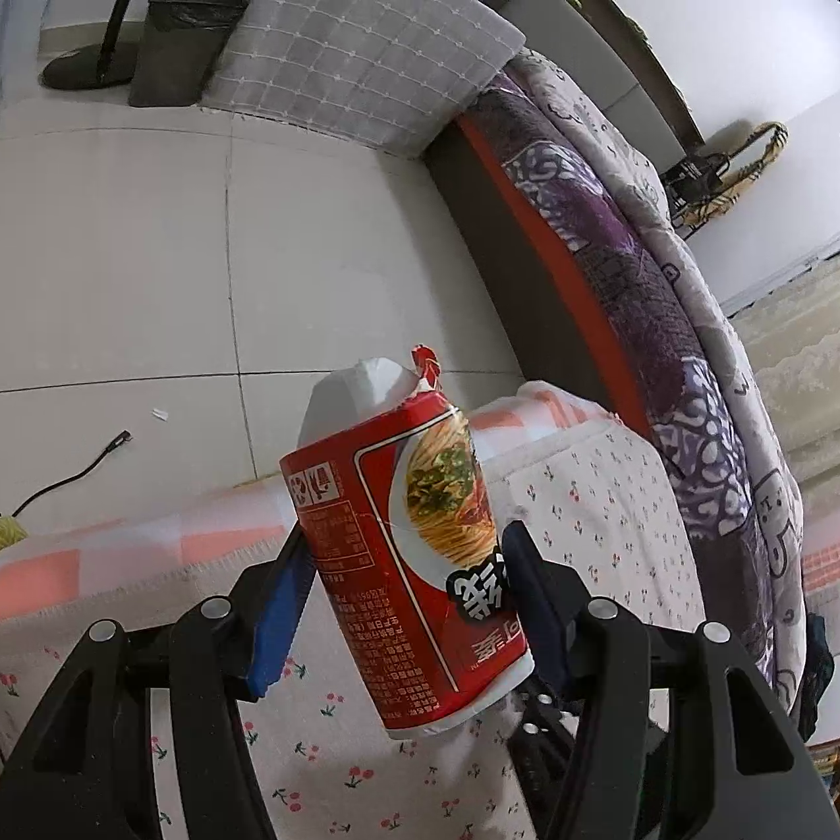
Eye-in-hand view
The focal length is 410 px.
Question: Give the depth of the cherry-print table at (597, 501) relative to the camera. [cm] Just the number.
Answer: 37

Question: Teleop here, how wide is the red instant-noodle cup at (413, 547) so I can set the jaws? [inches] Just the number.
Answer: 2

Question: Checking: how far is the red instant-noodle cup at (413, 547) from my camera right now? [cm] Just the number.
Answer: 9

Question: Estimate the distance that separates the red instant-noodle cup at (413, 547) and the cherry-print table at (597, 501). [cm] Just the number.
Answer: 34

